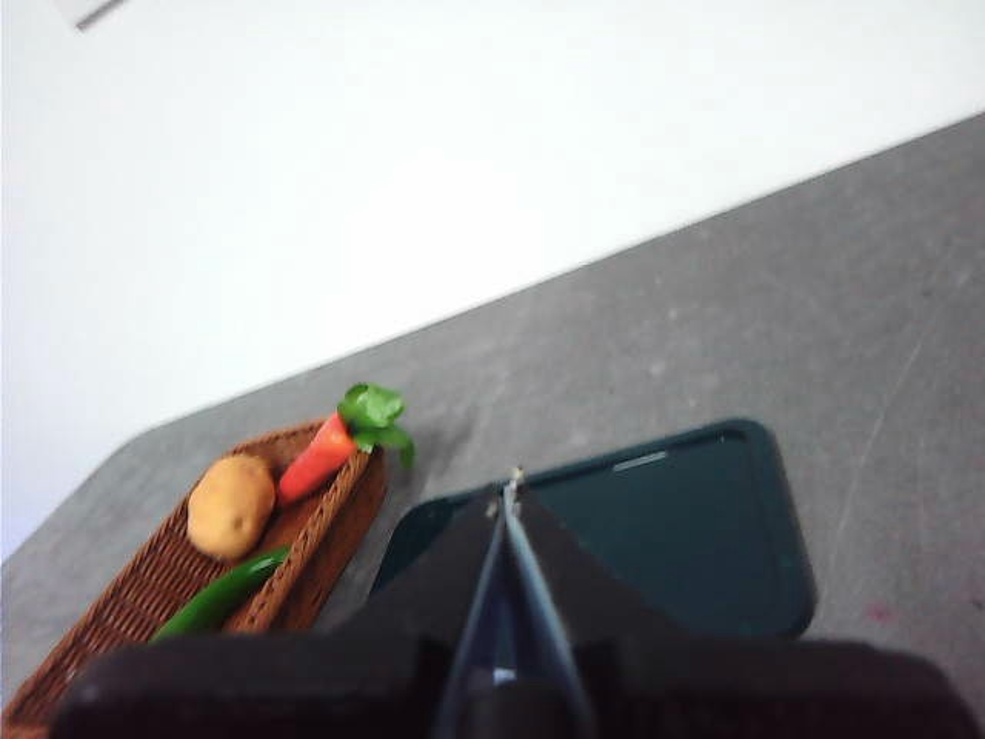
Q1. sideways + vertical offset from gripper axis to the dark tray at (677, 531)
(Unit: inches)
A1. 3.8 inches right, 6.0 inches down

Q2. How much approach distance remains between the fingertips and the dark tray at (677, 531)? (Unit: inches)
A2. roughly 8.8 inches

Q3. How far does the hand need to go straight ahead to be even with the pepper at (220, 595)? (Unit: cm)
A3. roughly 30.0 centimetres

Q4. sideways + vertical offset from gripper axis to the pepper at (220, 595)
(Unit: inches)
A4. 8.0 inches left, 10.2 inches down

